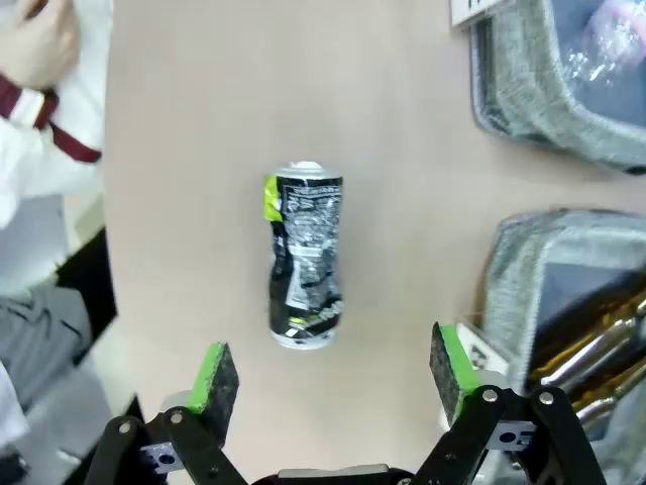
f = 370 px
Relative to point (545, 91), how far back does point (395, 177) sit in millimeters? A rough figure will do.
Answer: It's 117 millimetres farther away.
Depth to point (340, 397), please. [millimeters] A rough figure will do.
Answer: Roughly 328 millimetres.
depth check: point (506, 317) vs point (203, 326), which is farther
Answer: Point (203, 326) is farther.
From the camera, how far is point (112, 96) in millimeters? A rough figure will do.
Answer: Estimated at 298 millimetres.
